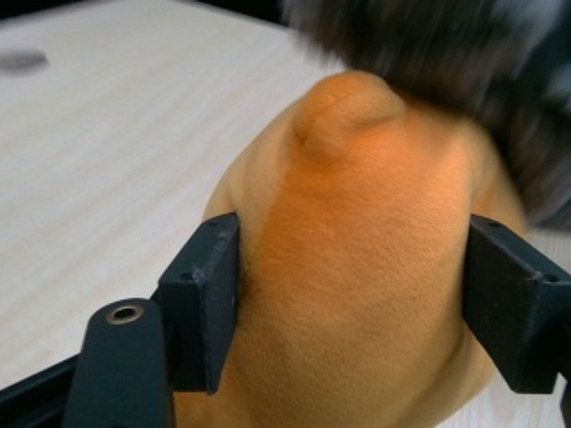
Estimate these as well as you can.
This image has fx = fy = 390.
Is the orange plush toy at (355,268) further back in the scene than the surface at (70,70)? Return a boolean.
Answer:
false
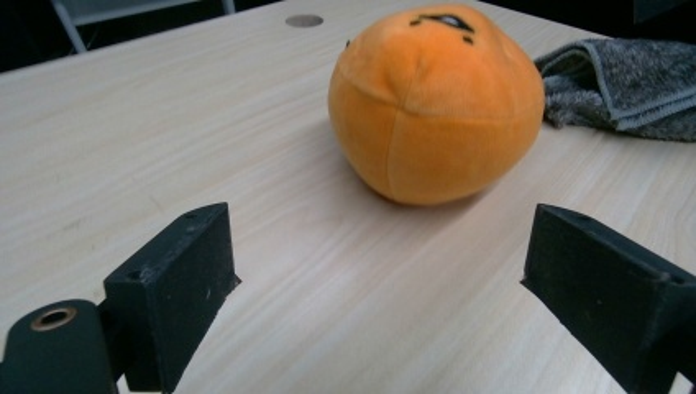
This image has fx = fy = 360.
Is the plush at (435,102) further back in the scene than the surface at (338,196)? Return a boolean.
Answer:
false
